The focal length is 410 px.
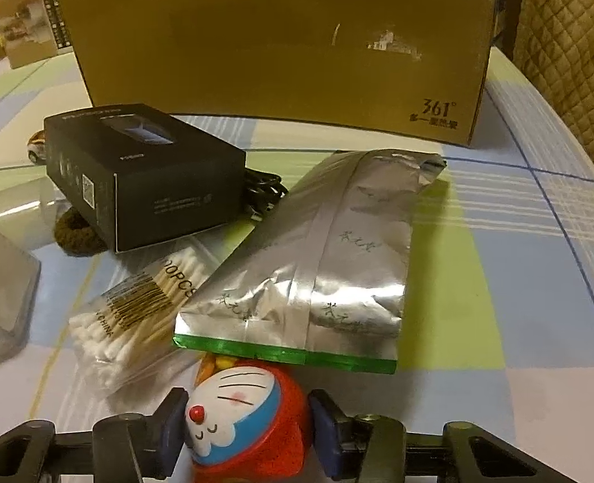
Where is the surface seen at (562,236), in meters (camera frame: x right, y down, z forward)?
(0.178, -0.009, 0.241)

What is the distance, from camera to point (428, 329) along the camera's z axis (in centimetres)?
19.3

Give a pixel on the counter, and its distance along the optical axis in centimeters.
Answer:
(531,303), 20.3 centimeters

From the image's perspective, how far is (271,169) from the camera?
11.21 inches

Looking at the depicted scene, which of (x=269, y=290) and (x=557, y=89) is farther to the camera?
(x=557, y=89)

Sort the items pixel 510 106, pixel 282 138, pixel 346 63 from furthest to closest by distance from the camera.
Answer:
pixel 510 106
pixel 282 138
pixel 346 63

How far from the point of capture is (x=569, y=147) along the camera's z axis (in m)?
0.324

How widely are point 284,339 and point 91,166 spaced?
0.432 feet

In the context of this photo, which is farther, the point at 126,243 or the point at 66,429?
the point at 126,243

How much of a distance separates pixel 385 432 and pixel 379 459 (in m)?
0.012

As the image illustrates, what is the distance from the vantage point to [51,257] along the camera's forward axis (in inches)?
9.02

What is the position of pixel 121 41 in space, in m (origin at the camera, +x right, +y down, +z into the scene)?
(-0.135, -0.167, 0.294)

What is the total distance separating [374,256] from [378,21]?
0.191 m

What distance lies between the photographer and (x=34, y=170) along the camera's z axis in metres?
0.306

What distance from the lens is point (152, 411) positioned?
16.1cm

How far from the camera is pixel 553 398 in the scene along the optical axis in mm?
163

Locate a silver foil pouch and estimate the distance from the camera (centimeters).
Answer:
(323, 269), 14.5 centimeters

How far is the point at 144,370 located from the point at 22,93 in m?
0.461

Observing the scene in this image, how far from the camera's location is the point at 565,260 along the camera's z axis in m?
0.226
